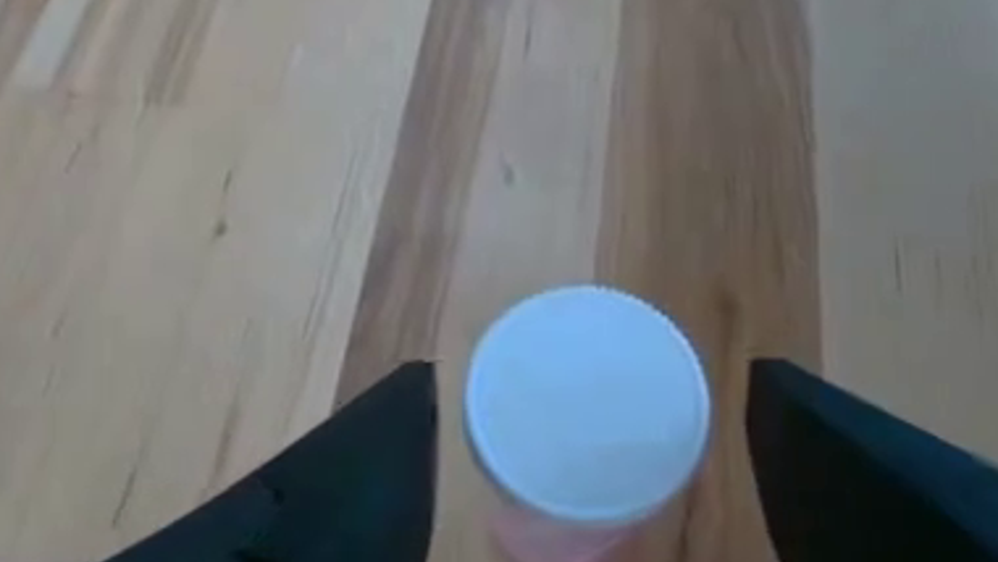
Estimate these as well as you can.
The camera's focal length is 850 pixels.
From this photo, how wide is the white cap?
(A) 0.5 centimetres
(B) 2.5 centimetres
(C) 0.8 centimetres
(D) 1.4 centimetres
(B)

